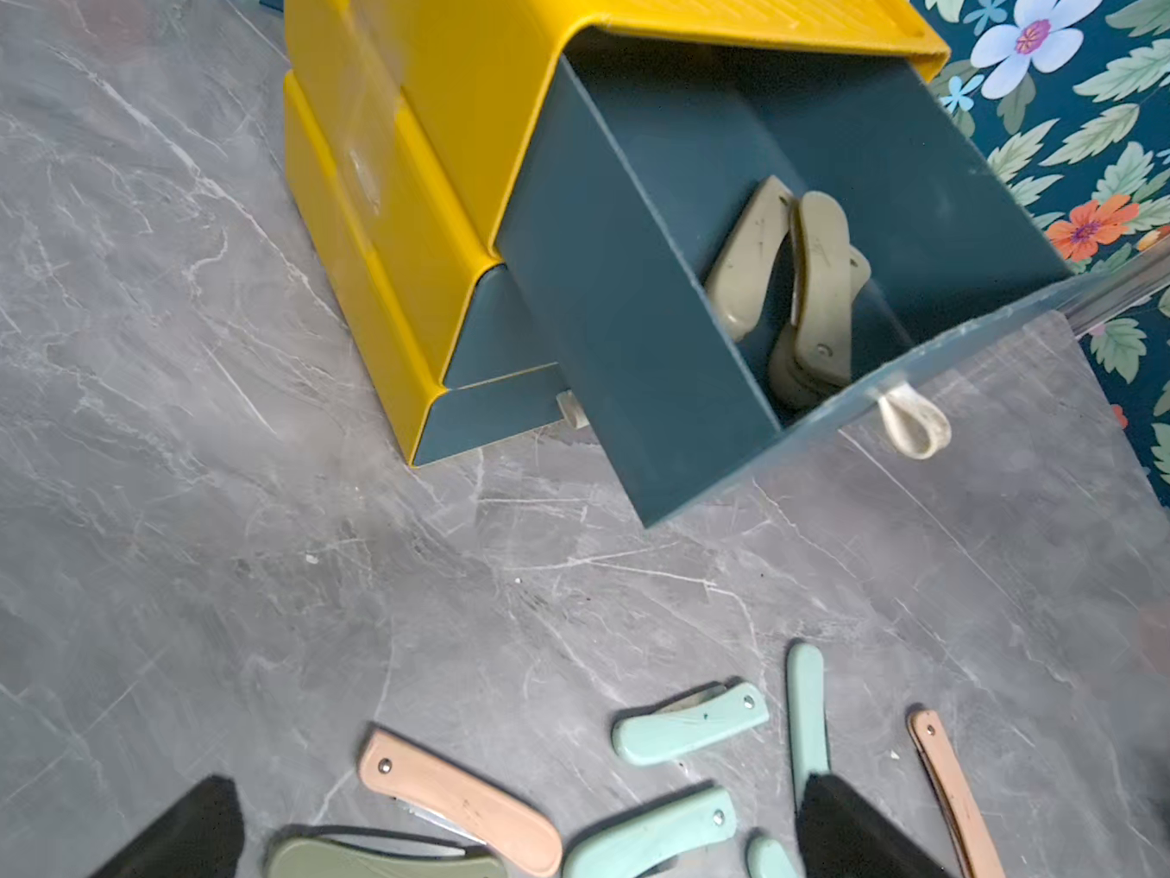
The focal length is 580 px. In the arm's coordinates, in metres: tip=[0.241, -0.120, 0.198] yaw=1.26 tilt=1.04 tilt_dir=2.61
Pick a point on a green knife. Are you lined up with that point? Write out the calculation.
Green knife: at (326, 874)
Spot straight below the gripper: (377, 825)
Error right in the picture ≈ -0.018 m
Error up in the picture ≈ -0.016 m
Picture right, in the arm's axes = (cos(yaw), sin(yaw)) = (cos(1.26), sin(1.26)) = (0.306, 0.952)
Picture up, in the arm's axes = (-sin(yaw), cos(yaw)) = (-0.952, 0.306)
Move = error right × picture right + error up × picture up = -0.018 × (0.306, 0.952) + (-0.016) × (-0.952, 0.306) = (0.010, -0.022) m
Goal = tip + move = (0.241, -0.120) + (0.010, -0.022) = (0.251, -0.142) m
Length of the move = √(0.010² + (-0.022)²) = 0.024 m
Lined up (within 0.02 m)? 0.024 ≥ 0.02, so no
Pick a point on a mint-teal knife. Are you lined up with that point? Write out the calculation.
Mint-teal knife: at (717, 712)
Spot straight below the gripper: (377, 825)
Error right in the picture ≈ 0.174 m
Error up in the picture ≈ 0.051 m
Picture right, in the arm's axes = (cos(yaw), sin(yaw)) = (cos(1.26), sin(1.26)) = (0.306, 0.952)
Picture up, in the arm's axes = (-sin(yaw), cos(yaw)) = (-0.952, 0.306)
Move = error right × picture right + error up × picture up = 0.174 × (0.306, 0.952) + 0.051 × (-0.952, 0.306) = (0.005, 0.181) m
Goal = tip + move = (0.241, -0.120) + (0.005, 0.181) = (0.246, 0.061) m
Length of the move = √(0.005² + 0.181²) = 0.181 m
Lined up (within 0.02 m)? 0.181 ≥ 0.02, so no
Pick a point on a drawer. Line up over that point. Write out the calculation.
Drawer: at (751, 125)
Spot straight below the gripper: (377, 825)
Error right in the picture ≈ 0.115 m
Error up in the picture ≈ 0.267 m
Picture right, in the arm's axes = (cos(yaw), sin(yaw)) = (cos(1.26), sin(1.26)) = (0.306, 0.952)
Picture up, in the arm's axes = (-sin(yaw), cos(yaw)) = (-0.952, 0.306)
Move = error right × picture right + error up × picture up = 0.115 × (0.306, 0.952) + 0.267 × (-0.952, 0.306) = (-0.219, 0.191) m
Goal = tip + move = (0.241, -0.120) + (-0.219, 0.191) = (0.022, 0.071) m
Length of the move = √((-0.219)² + 0.191²) = 0.291 m
Lined up before the move (within 0.02 m)? 0.291 ≥ 0.02, so no
